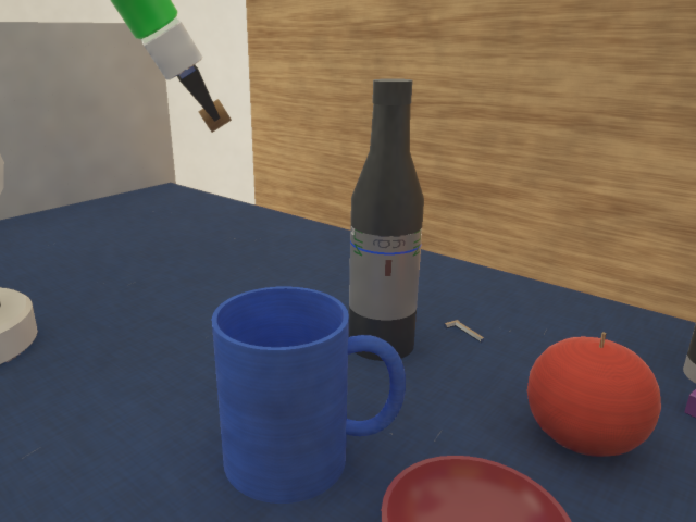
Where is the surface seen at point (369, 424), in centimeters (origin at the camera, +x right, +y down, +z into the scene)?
(1.3, 10.5, 36.5)

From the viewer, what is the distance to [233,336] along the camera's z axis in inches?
14.32

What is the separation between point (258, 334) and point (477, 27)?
675mm

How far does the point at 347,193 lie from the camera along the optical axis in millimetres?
1109

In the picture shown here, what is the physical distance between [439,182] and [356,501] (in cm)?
70.7

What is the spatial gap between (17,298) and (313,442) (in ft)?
1.15

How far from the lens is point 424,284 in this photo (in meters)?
0.65

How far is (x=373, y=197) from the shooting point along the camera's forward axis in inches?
17.49

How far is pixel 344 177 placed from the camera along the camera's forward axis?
110.3cm

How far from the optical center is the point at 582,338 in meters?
0.39

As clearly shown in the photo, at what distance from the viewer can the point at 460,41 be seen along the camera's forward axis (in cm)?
88.2

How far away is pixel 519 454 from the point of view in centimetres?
38.9

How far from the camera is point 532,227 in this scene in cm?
89.7

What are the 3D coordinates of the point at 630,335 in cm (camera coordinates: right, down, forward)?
(26.4, 7.0, 54.7)

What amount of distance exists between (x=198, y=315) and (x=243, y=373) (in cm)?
26.9

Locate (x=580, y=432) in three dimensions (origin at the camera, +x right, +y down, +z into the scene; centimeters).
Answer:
(14.4, 10.7, 36.1)
